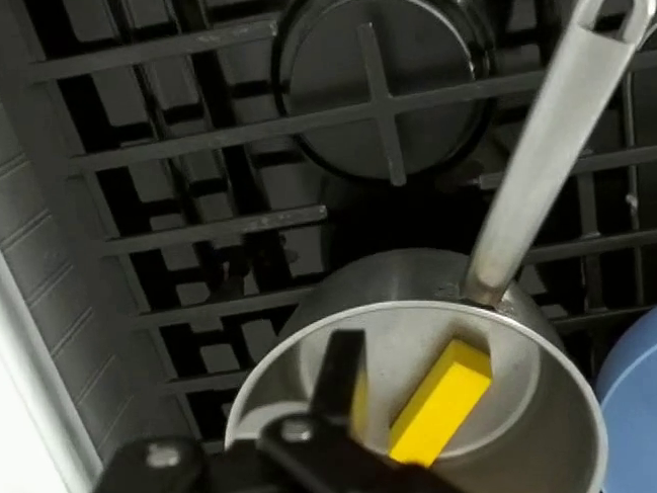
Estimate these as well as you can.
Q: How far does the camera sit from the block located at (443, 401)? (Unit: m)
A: 0.430 metres.
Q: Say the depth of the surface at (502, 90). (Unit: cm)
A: 38.1 centimetres.
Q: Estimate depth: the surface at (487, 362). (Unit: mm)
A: 432 millimetres.
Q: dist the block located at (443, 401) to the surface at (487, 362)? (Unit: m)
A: 0.034 metres.
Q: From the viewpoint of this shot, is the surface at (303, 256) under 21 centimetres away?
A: No.
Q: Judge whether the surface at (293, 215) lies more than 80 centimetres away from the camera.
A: No.
